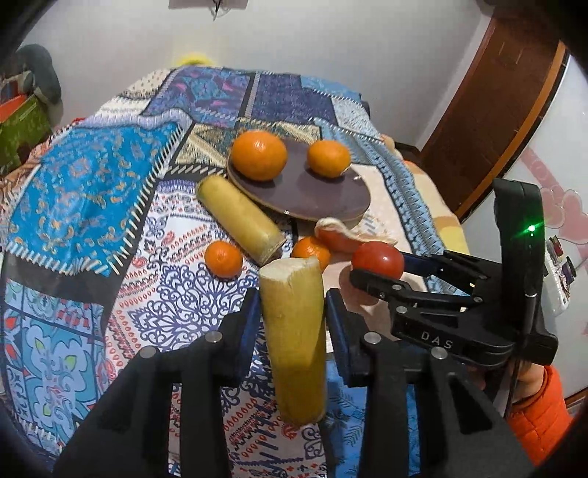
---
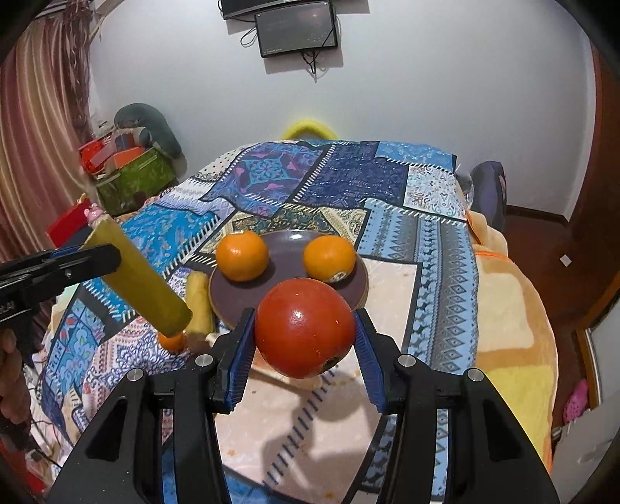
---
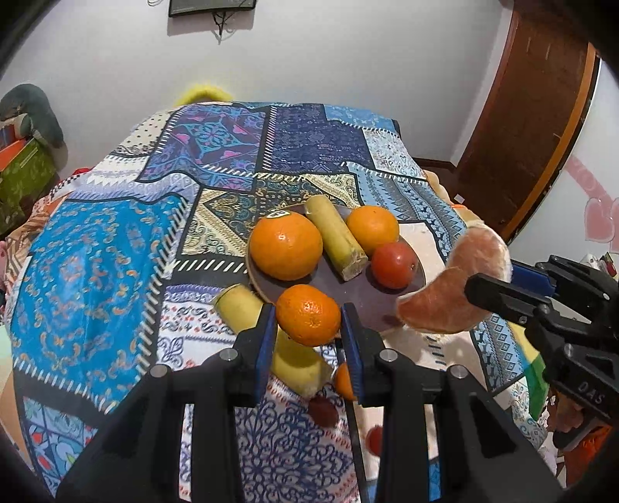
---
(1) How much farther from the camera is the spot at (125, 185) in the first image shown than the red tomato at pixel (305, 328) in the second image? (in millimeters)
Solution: 121
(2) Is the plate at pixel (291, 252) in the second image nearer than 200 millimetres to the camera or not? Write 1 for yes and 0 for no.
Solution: 0
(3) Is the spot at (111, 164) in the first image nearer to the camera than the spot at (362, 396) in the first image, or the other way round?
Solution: spot at (362, 396) in the first image
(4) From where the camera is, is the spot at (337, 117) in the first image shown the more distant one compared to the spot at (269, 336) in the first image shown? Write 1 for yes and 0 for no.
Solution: 1
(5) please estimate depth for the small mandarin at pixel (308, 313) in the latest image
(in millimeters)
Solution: 103
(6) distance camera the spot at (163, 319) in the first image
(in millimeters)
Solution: 150
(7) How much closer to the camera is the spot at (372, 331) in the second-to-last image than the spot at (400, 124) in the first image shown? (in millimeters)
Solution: 1609
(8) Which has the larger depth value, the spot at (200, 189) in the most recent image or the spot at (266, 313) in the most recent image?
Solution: spot at (200, 189) in the most recent image
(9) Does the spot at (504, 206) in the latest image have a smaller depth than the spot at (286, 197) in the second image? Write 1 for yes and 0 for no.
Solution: 0
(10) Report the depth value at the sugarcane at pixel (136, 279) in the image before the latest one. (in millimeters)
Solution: 134
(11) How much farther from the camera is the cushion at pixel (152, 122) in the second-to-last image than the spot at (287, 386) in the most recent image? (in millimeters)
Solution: 966
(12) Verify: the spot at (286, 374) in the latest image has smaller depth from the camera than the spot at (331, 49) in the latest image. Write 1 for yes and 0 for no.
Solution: 1
